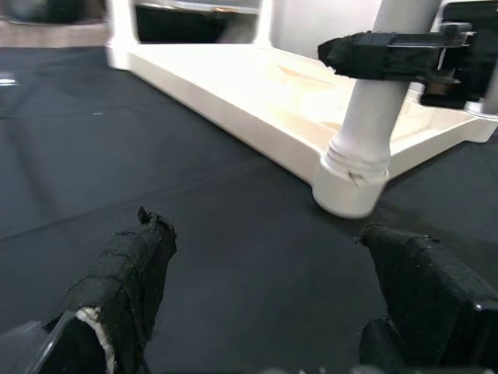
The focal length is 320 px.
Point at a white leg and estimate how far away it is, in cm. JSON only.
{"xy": [123, 39], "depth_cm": 48.2}
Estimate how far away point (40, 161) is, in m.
0.25
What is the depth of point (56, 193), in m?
0.22
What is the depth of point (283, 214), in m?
0.23
